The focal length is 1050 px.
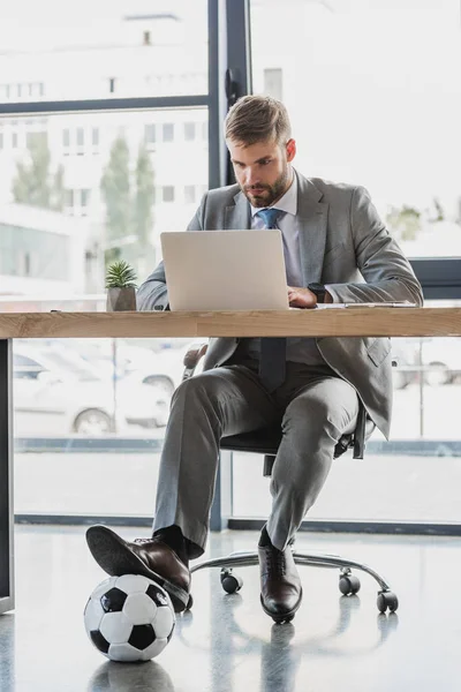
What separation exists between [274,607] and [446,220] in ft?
5.99

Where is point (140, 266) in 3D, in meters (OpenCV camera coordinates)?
(-0.36, -0.32, 4.22)

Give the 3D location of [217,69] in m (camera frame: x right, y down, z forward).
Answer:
(-0.05, -1.06, 4.06)

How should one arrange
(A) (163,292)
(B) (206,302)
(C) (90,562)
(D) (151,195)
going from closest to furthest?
1. (B) (206,302)
2. (A) (163,292)
3. (C) (90,562)
4. (D) (151,195)

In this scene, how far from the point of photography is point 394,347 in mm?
3211

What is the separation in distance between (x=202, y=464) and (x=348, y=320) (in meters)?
0.67

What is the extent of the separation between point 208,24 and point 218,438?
2015 mm

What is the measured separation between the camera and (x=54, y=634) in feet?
8.81

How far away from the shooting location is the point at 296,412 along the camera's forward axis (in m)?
2.75

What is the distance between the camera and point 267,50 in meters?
4.12

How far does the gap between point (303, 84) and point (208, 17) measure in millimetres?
452

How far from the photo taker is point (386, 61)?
400 centimetres

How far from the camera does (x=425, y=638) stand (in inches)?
103

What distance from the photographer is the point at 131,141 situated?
4.25m

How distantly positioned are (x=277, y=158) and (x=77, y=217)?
1.38m

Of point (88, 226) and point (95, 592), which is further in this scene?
point (88, 226)

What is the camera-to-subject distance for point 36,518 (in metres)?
4.34

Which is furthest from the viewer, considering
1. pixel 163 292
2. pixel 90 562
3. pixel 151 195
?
pixel 151 195

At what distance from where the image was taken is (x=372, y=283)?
2840 millimetres

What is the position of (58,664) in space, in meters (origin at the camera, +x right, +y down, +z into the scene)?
(-0.40, 0.73, 2.42)

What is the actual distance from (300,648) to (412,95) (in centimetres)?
228

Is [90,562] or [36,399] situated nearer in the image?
[90,562]

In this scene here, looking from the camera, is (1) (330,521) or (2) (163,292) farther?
(1) (330,521)
